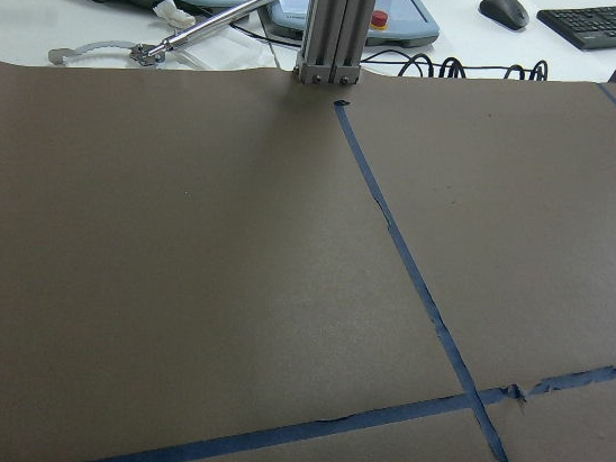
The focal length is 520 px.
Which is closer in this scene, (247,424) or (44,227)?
(247,424)

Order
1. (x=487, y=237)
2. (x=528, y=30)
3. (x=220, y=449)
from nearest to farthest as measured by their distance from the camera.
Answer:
(x=220, y=449), (x=487, y=237), (x=528, y=30)

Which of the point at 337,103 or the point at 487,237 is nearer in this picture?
the point at 487,237

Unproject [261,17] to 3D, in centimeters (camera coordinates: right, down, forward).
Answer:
(-7.7, -35.2, 86.9)

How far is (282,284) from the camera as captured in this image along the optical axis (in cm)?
39.3

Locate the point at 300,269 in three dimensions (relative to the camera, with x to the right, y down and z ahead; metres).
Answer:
(-0.006, 0.030, 0.406)

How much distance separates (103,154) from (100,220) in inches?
3.09

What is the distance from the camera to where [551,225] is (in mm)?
494

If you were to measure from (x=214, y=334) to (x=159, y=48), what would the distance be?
0.515 meters

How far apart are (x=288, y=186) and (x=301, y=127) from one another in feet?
0.298

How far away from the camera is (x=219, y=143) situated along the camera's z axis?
492 millimetres

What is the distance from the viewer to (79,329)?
0.341 metres

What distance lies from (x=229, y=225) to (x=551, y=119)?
43.1 cm

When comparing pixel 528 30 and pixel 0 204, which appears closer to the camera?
pixel 0 204

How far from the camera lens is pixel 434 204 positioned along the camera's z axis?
0.486 metres

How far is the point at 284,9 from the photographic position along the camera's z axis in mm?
858

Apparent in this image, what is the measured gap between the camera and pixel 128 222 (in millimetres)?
409

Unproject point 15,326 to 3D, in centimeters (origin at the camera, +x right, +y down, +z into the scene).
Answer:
(-18.6, 6.1, 33.5)

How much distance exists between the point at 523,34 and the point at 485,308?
32.38 inches

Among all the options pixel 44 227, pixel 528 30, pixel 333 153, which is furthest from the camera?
pixel 528 30

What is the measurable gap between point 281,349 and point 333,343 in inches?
1.46

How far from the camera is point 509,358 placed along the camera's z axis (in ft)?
1.253

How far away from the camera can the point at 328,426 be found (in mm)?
324
